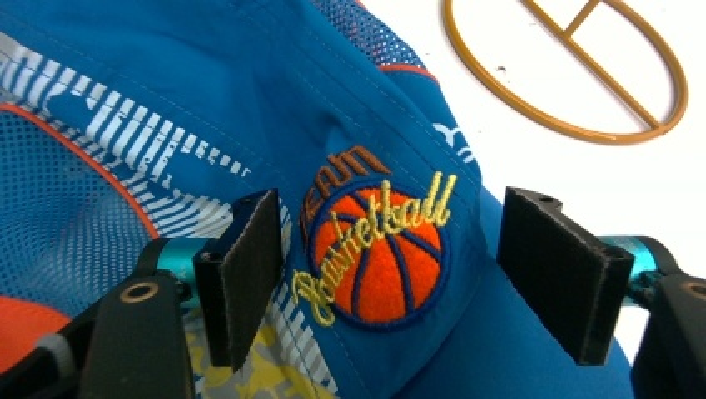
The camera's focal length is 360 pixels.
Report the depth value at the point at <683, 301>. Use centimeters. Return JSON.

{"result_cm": 5.8}

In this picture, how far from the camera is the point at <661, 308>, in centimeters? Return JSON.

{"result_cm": 6.0}

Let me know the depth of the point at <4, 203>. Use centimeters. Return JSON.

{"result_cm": 9.5}

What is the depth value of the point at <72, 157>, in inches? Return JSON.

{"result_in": 4.2}

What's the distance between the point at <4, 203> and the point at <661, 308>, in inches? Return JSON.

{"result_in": 5.9}

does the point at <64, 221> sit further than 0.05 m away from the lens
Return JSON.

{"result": true}

